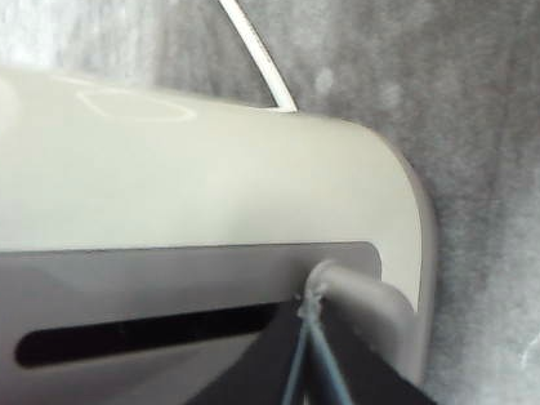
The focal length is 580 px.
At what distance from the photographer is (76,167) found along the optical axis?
11.3 centimetres

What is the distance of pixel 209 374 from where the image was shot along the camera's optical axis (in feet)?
0.42

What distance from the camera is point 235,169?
0.446 ft

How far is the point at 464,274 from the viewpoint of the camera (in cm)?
18.9

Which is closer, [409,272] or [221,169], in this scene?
[221,169]

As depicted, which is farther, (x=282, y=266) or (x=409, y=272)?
(x=409, y=272)

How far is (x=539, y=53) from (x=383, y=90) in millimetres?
60

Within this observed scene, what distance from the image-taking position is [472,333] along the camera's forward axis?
0.19 metres

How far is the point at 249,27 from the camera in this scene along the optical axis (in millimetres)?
276

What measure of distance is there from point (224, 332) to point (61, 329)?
3.7cm

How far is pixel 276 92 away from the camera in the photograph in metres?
0.26

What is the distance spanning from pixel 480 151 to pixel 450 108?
0.02 meters

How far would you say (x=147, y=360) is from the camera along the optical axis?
11.9cm

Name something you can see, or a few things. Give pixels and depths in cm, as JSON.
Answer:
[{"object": "grey button", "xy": [361, 294], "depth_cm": 13.9}]

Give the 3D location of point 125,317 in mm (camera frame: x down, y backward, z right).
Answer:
(22, -114, -27)

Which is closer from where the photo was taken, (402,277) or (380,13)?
(402,277)

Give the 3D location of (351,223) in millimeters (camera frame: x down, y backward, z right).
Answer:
(6, -155, 22)

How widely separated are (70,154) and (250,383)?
56mm
